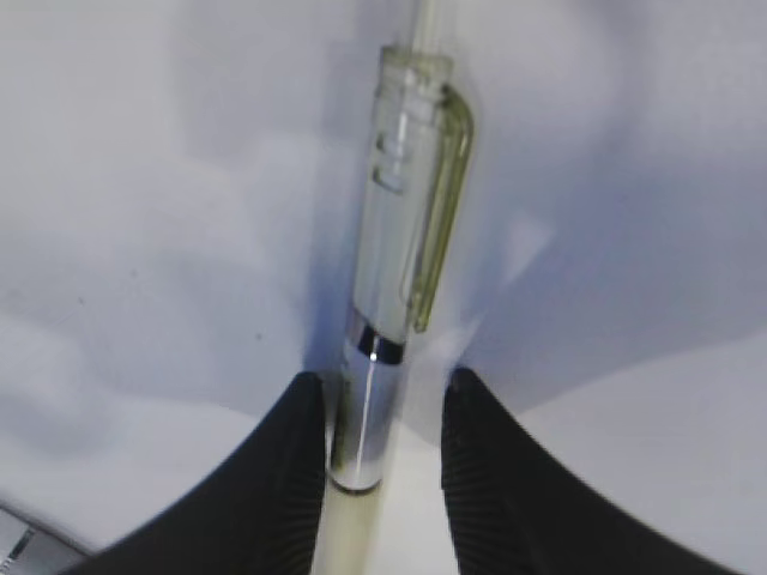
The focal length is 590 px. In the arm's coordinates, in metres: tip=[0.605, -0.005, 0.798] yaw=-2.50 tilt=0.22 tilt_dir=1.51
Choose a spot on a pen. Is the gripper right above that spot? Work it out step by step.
Pen: pixel (422, 119)
Going straight down, the gripper lands at: (379, 387)
Offset right in the image ~ 0.006 m
Offset up in the image ~ 0.059 m
Image right, in the arm's axes = (cos(yaw), sin(yaw)) = (cos(-2.50), sin(-2.50)) = (-0.801, -0.598)
Image up, in the arm's axes = (-sin(yaw), cos(yaw)) = (0.598, -0.801)
Move = offset right * image right + offset up * image up = 0.006 * (-0.801, -0.598) + 0.059 * (0.598, -0.801) = (0.030, -0.051) m
Target = tip + move = (0.605, -0.005) + (0.030, -0.051) = (0.635, -0.056) m
Distance to move = sqrt(0.030**2 + (-0.051)**2) = 0.059 m
Lined up (within 0.02 m)? 0.059 >= 0.02, so no
